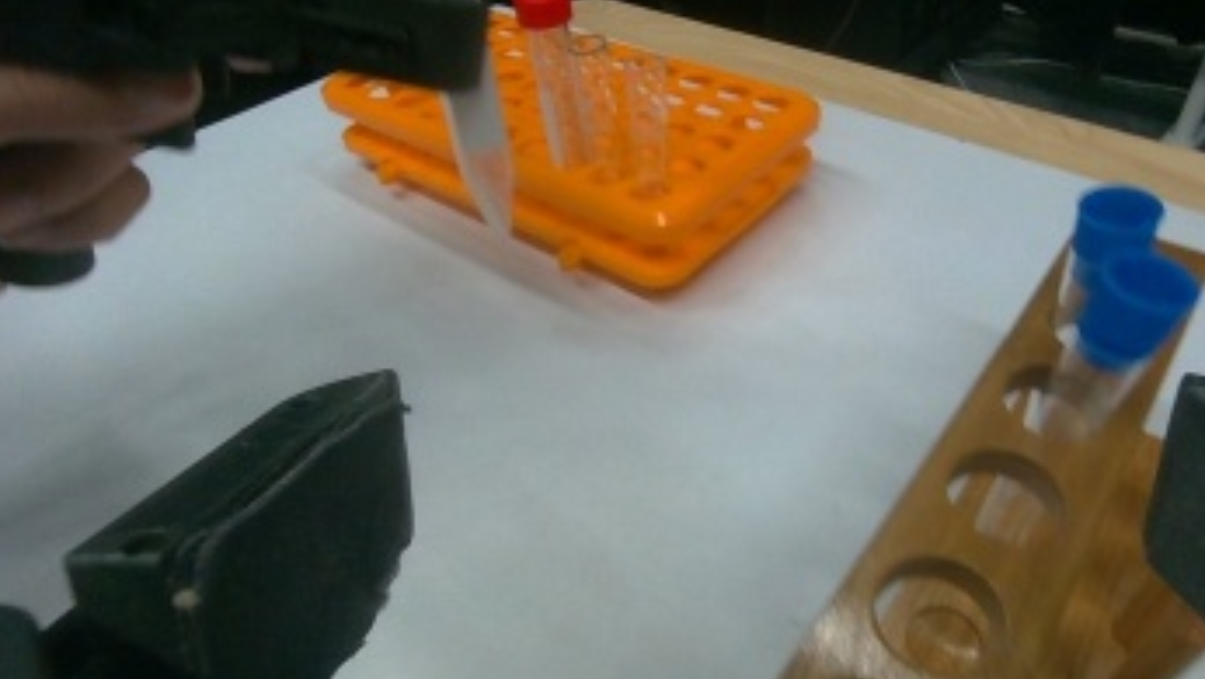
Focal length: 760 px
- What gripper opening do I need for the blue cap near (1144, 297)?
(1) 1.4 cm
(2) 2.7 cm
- (1) 1.4 cm
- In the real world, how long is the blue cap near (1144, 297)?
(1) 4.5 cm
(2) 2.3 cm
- (2) 2.3 cm
